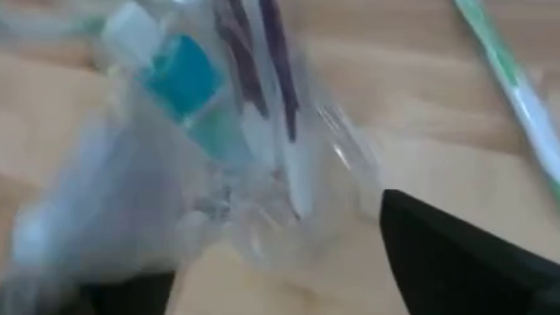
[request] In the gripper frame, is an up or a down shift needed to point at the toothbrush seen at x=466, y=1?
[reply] up
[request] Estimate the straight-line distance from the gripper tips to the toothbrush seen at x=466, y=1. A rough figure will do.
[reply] 17 centimeters
